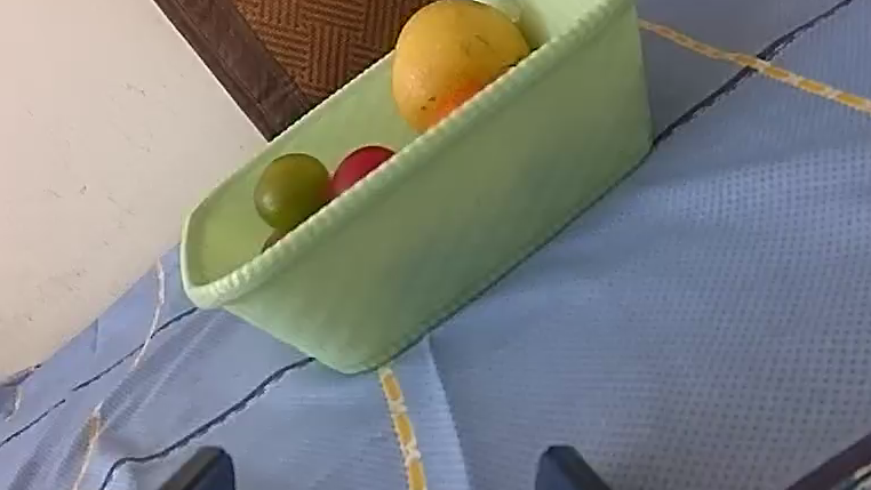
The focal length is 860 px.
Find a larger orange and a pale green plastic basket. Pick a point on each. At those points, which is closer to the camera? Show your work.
Larger orange: at (454, 48), depth ~ 32.2 cm
Pale green plastic basket: at (466, 198), depth ~ 23.7 cm
Depths: 23.7 < 32.2
Closer: pale green plastic basket
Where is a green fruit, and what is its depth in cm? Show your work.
Location: (288, 193)
Edges: (262, 218), (319, 161)
Apparent size = sqrt((319 - 262)**2 + (218 - 161)**2) = 81 px
Actual size ~ 2.8 cm
Distance = focal length * actual size / apparent size = 860 * 2.8 / 81 = 29.7 cm
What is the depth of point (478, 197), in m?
0.239
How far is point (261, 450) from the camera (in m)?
0.257
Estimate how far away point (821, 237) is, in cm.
17.4
